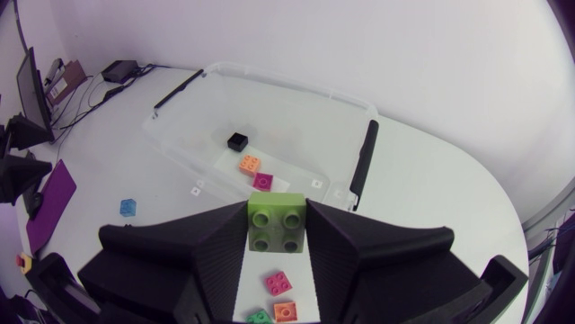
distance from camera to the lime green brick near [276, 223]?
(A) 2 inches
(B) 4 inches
(B) 4 inches
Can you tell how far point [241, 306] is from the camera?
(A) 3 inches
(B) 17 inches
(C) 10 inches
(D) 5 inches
(C) 10 inches
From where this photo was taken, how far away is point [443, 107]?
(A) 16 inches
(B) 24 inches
(A) 16 inches
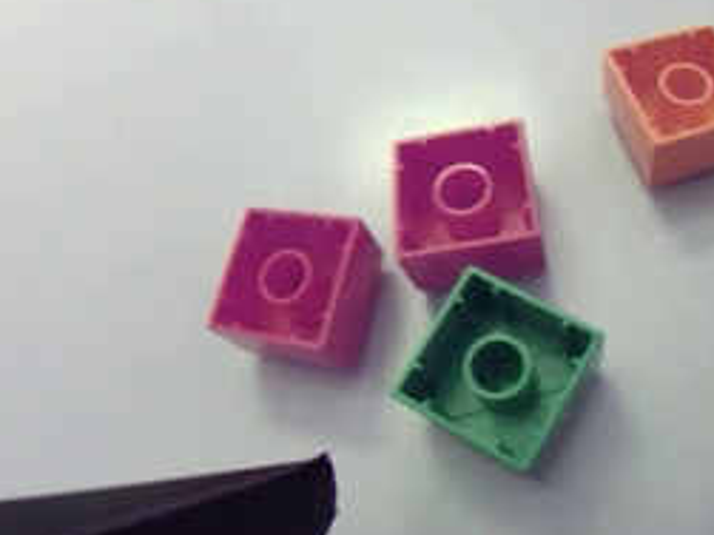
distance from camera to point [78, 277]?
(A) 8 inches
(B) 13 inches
(A) 8 inches
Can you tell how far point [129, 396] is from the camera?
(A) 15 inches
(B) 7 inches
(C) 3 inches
(B) 7 inches
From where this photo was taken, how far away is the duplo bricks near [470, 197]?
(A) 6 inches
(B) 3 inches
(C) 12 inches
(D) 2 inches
(A) 6 inches
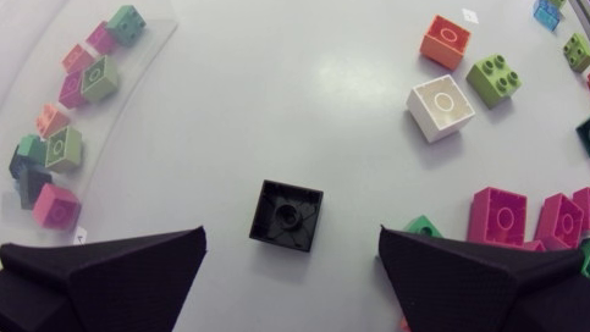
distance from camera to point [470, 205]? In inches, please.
6 inches
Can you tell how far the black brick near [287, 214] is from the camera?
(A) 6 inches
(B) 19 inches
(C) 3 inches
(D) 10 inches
(A) 6 inches
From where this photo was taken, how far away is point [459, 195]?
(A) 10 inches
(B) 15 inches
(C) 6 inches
(C) 6 inches
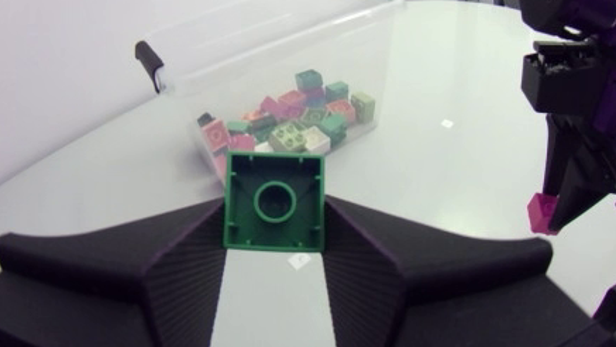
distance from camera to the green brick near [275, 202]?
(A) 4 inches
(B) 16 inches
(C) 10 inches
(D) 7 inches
(A) 4 inches
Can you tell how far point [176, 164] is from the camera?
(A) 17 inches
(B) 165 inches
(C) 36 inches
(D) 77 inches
(A) 17 inches
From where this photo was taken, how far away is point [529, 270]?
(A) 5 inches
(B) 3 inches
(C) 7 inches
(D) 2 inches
(D) 2 inches
